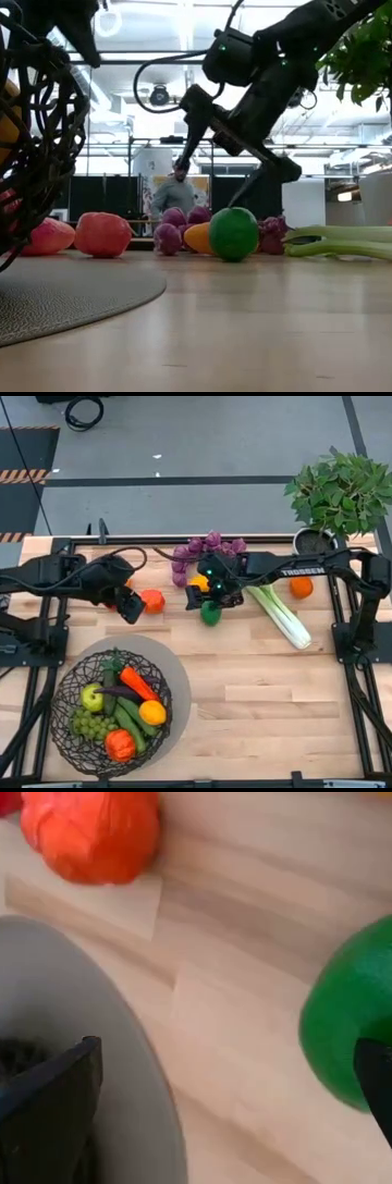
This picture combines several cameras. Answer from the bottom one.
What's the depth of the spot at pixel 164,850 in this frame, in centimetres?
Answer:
21.4
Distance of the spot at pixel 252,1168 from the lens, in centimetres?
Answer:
23.1
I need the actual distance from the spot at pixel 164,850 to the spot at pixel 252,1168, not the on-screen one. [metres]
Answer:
0.211
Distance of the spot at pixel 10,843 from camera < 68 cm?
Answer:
yes
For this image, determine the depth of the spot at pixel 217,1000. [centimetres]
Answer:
21.7
